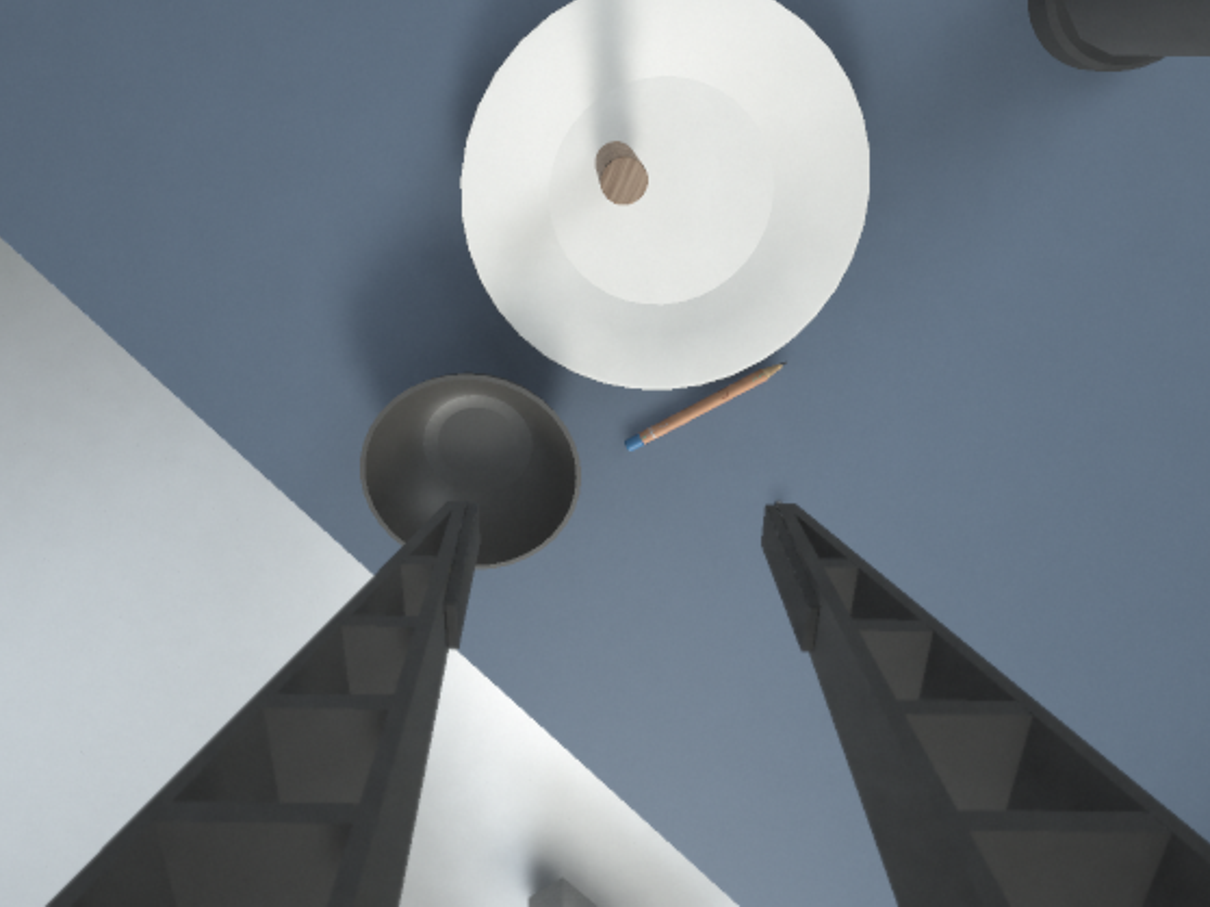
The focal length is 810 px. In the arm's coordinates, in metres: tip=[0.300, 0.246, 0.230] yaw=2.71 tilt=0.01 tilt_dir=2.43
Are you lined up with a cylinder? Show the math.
Cylinder: pixel (621, 174)
Going straight down, the gripper lands at: (585, 229)
Offset right in the picture ≈ 0.015 m
Offset up in the picture ≈ 0.040 m
Picture right, in the arm's axes = (cos(yaw), sin(yaw)) = (cos(2.71), sin(2.71)) = (-0.908, 0.418)
Picture up, in the arm's axes = (-sin(yaw), cos(yaw)) = (-0.418, -0.908)
Move = offset right · picture right + offset up · picture up = 0.015 · (-0.908, 0.418) + 0.040 · (-0.418, -0.908) = (-0.030, -0.030) m
Goal = tip + move = (0.300, 0.246) + (-0.030, -0.030) = (0.270, 0.216) m
Distance to move = √((-0.030)² + (-0.030)²) = 0.042 m
Lined up (within 0.02 m)? 0.042 ≥ 0.02, so no
